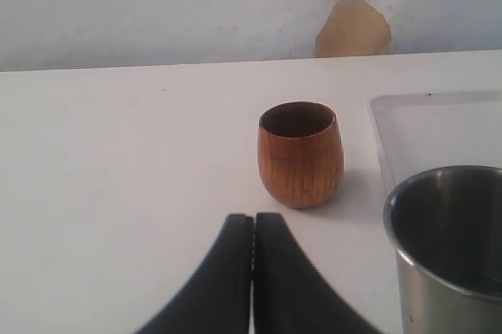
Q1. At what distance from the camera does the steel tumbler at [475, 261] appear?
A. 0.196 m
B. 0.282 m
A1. B.

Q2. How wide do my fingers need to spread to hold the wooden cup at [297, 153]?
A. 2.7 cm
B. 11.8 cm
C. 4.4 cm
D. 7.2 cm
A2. D.

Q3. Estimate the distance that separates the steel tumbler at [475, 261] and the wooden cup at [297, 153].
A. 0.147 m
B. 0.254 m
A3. A.

